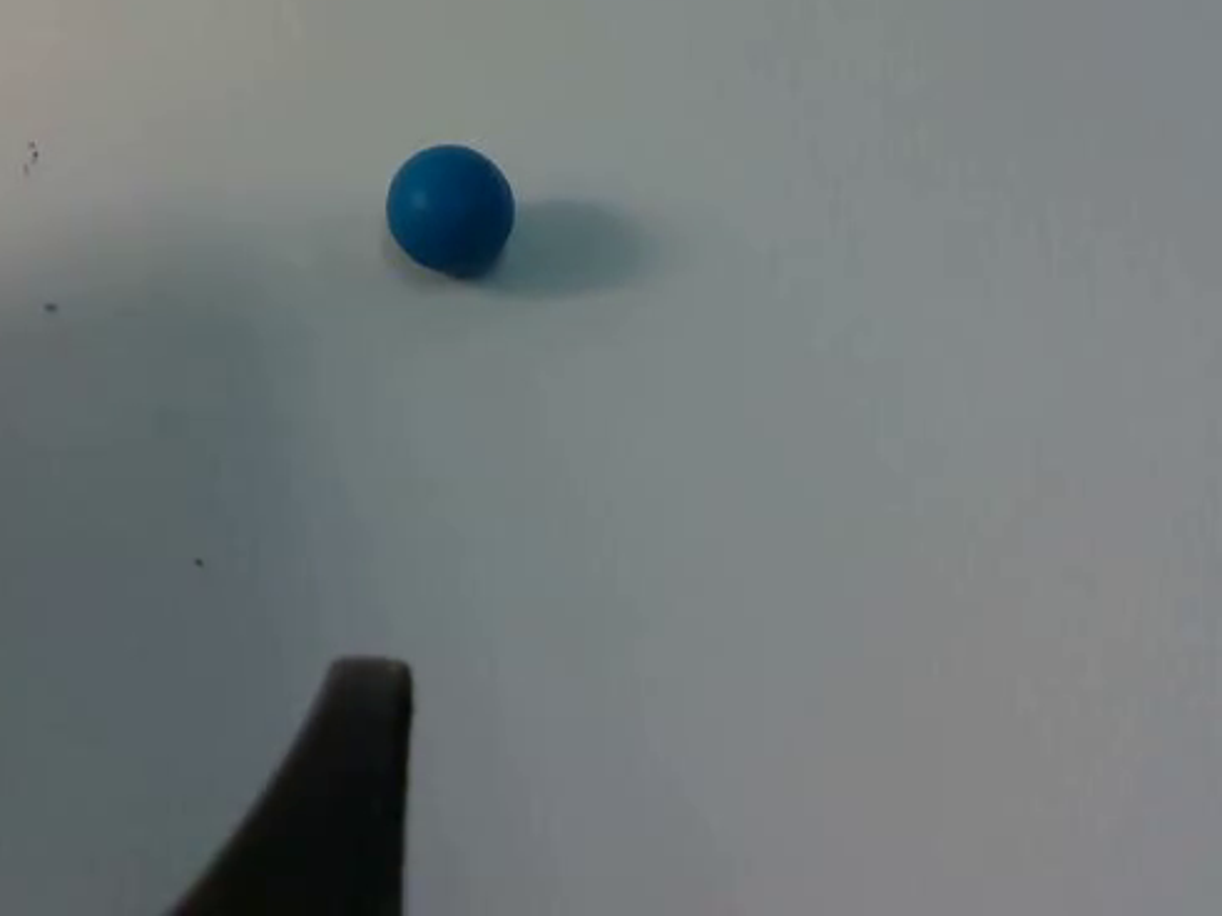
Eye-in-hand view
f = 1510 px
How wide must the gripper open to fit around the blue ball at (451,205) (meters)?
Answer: 0.04 meters
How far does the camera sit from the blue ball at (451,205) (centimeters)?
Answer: 50 centimeters
